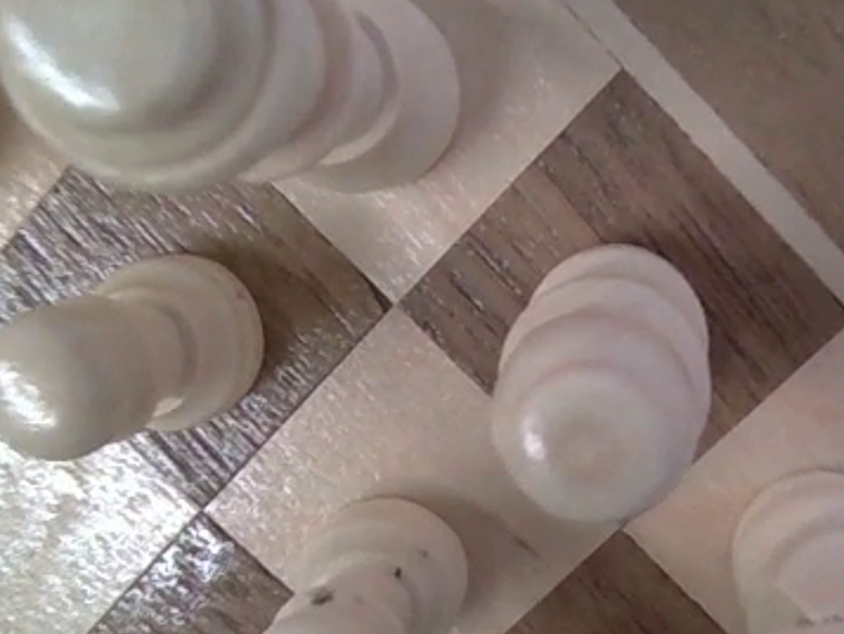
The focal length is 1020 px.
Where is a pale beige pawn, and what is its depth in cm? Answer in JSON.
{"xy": [128, 360], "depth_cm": 7.7}
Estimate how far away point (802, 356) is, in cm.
9.5
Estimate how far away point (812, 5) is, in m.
0.086
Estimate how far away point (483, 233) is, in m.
0.093
